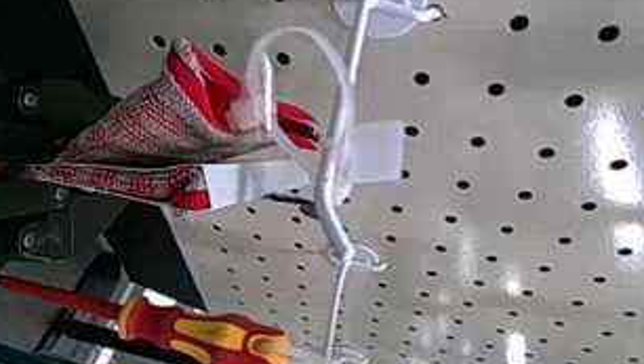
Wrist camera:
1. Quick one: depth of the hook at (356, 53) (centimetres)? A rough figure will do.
about 14 cm
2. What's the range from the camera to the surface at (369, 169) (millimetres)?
about 116 mm
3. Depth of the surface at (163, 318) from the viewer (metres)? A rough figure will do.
about 0.27 m
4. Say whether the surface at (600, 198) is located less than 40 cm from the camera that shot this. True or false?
true
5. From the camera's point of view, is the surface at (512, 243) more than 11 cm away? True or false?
true
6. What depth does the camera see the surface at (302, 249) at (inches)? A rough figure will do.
about 12 in
